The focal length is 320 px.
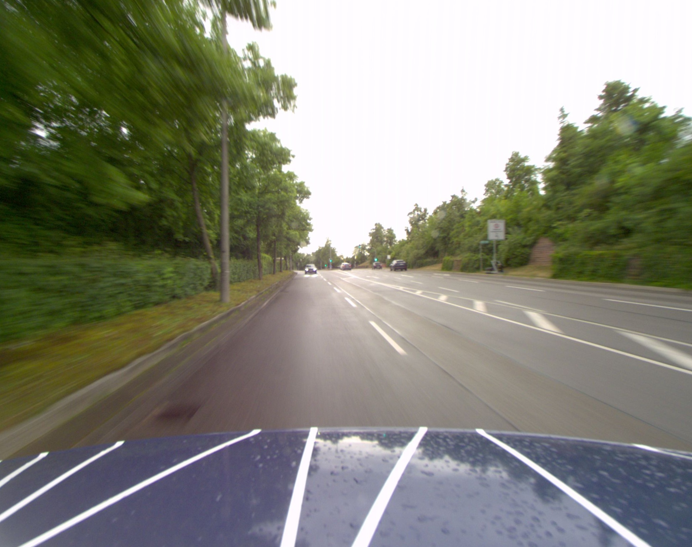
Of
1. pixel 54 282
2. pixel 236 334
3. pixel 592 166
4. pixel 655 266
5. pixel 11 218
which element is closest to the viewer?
pixel 54 282

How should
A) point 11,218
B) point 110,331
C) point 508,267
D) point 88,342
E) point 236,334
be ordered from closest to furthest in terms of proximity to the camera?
1. point 88,342
2. point 110,331
3. point 236,334
4. point 11,218
5. point 508,267

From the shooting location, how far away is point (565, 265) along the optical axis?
19.5 m

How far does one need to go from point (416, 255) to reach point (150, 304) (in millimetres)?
45826

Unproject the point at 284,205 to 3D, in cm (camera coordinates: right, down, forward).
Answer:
(-405, -435, 2036)

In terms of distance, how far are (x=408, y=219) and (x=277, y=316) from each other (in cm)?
6299

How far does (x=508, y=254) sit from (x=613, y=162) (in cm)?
847

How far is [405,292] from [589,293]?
7.44 m

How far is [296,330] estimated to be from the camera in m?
8.06

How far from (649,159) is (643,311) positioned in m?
13.0

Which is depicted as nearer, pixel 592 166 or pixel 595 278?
pixel 595 278

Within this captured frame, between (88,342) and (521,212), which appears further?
(521,212)

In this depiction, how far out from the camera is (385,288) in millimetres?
19404

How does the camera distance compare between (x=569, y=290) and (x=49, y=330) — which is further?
(x=569, y=290)

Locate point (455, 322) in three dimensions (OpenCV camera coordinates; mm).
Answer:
(2846, 1289, 8961)

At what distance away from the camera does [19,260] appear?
25.1ft

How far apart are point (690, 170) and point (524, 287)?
744 centimetres

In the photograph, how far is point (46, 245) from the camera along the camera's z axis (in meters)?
8.86

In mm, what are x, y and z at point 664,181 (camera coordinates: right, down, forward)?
(12879, -3768, 14563)

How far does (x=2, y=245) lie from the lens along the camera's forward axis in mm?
7326

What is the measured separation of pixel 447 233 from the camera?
141 ft

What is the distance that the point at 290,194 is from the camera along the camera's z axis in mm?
19333

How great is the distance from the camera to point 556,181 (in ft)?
79.4
